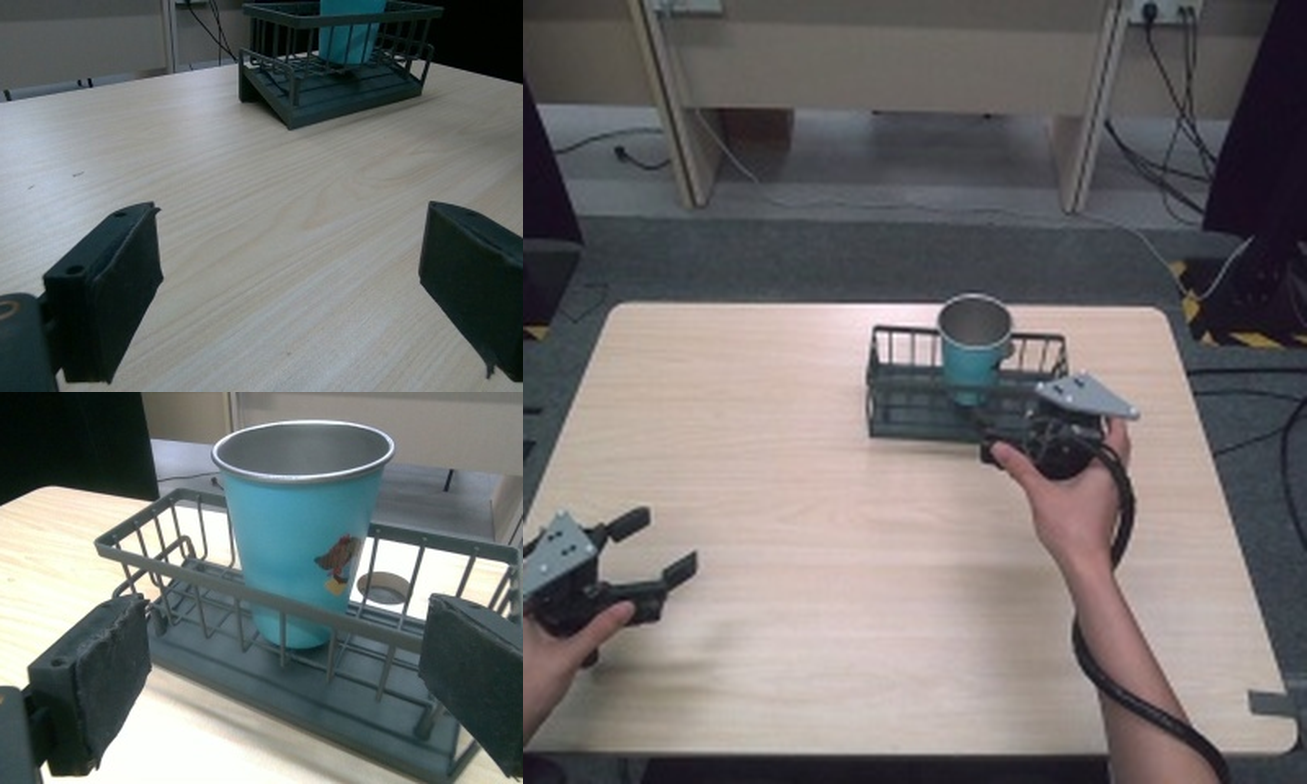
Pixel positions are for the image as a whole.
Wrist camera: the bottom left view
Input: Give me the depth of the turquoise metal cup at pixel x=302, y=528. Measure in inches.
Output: 6.1
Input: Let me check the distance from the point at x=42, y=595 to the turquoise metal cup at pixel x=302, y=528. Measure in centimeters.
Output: 30.3
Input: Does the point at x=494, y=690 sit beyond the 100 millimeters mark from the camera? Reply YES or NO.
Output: NO.
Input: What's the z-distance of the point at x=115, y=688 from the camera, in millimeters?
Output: 78
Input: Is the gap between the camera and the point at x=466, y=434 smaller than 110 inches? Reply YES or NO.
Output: YES.
